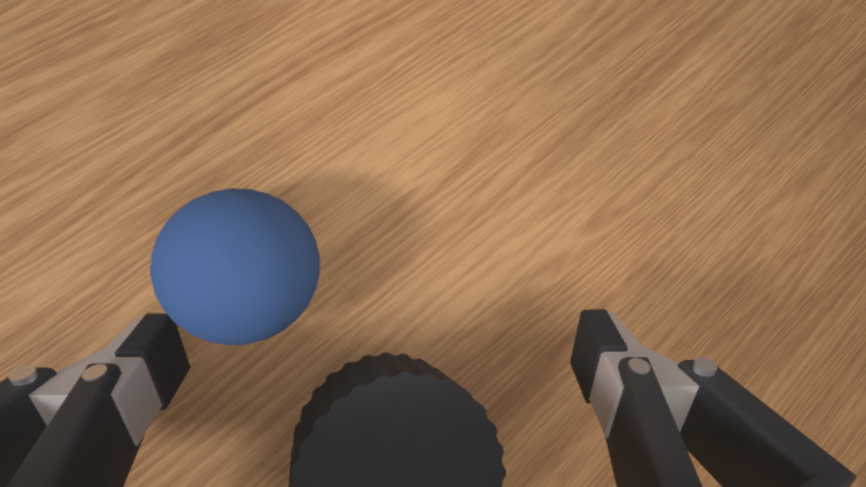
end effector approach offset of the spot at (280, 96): 5.1 centimetres
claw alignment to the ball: left: 2.9 centimetres, up: 3.1 centimetres
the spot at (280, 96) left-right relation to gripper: left
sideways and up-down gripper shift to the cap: right: 0.4 centimetres, down: 1.4 centimetres
